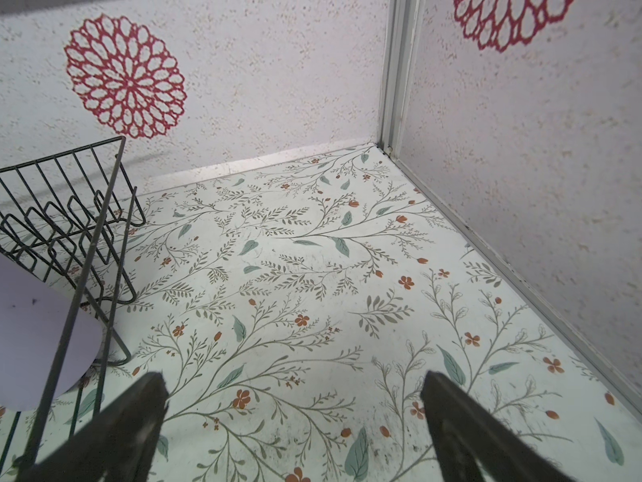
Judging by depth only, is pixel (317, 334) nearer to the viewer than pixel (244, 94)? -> Yes
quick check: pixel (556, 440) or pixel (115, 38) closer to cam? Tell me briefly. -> Pixel (556, 440), by the look of it.
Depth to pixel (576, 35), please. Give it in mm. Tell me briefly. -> Maybe 268 millimeters.
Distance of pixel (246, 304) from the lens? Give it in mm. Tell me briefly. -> 310 millimeters from the camera.
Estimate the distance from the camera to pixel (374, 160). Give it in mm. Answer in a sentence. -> The camera is 513 millimeters from pixel (374, 160).
